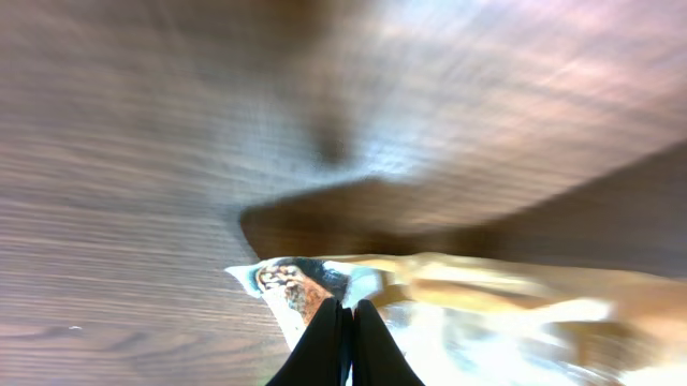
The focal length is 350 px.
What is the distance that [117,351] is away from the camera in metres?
0.180

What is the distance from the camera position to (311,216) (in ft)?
0.395

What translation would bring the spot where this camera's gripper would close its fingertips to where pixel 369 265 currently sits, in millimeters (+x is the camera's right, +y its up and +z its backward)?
(10, 7, -33)

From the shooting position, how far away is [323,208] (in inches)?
4.65

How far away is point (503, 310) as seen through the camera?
140 millimetres

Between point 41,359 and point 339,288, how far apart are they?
0.180m

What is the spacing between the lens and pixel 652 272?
0.144 metres

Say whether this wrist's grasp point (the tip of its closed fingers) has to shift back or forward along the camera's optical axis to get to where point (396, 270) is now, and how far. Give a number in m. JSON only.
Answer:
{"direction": "forward", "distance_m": 0.035}

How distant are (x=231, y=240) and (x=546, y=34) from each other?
4.52 inches

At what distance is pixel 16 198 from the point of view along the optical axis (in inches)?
4.46

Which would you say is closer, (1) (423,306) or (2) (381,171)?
(2) (381,171)

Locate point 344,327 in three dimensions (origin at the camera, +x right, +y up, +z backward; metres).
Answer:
(0.000, -0.032, -0.083)

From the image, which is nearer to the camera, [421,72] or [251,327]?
[421,72]

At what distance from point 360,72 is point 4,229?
0.448ft

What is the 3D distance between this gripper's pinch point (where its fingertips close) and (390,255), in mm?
44

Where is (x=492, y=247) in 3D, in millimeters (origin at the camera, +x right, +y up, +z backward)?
(56, -20, -132)

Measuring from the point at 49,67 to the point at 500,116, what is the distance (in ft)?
0.387

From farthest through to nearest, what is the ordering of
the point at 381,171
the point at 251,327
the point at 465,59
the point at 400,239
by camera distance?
the point at 251,327 > the point at 400,239 > the point at 381,171 > the point at 465,59

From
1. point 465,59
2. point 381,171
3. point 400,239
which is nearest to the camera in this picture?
point 465,59

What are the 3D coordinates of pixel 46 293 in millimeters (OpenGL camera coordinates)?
(-127, -42, -147)

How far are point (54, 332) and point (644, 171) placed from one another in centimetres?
25.5

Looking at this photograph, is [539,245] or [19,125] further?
[539,245]

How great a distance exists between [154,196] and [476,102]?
0.103 metres

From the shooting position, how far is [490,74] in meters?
0.089

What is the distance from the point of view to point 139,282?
143 millimetres

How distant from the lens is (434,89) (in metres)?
0.092

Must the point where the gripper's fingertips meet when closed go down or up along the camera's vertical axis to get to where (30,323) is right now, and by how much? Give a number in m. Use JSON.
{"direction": "down", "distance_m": 0.027}
